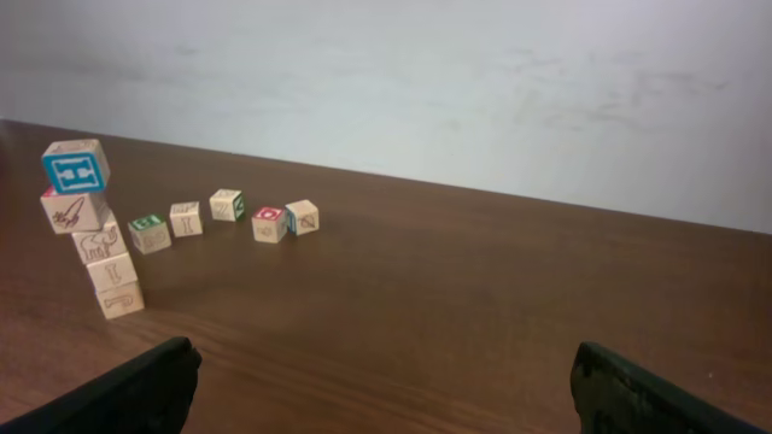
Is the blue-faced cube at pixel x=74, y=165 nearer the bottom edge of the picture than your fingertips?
no
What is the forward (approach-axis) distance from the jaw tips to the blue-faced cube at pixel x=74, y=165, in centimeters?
19.4 cm
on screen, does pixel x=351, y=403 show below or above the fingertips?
below
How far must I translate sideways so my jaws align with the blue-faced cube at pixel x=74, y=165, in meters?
left by 0.222 m
